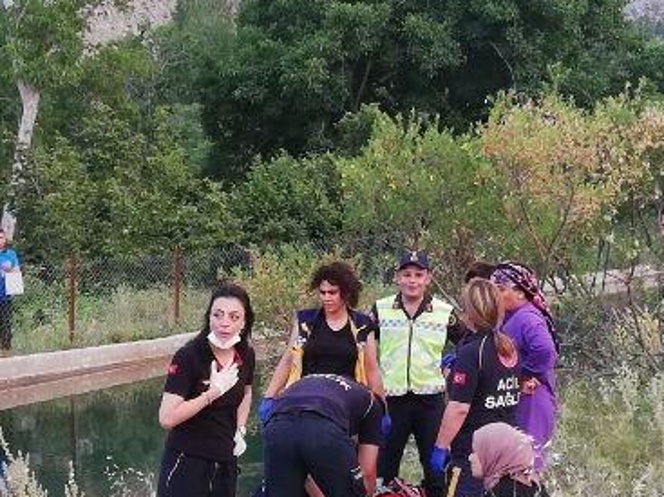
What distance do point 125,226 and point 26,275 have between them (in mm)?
3834

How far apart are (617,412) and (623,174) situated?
5825mm

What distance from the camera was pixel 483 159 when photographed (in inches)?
658

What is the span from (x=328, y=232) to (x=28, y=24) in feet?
26.7

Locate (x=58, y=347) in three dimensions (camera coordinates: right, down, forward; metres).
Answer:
(-3.46, 1.26, 18.38)

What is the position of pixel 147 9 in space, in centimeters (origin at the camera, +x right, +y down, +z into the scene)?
(-517, -662, 4134)

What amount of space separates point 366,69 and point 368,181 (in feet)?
44.6

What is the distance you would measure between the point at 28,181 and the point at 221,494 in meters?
23.9

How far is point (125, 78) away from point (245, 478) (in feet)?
71.1

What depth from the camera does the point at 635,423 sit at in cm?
1020

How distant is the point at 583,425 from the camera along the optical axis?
34.2 ft

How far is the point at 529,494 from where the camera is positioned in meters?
5.20

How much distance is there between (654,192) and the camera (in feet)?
58.6

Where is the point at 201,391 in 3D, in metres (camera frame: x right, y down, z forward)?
(-0.56, 0.62, 6.29)

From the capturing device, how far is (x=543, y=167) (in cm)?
1568

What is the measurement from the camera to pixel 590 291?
15.8 meters

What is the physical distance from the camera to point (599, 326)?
1492cm

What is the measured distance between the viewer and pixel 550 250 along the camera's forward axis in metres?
15.7
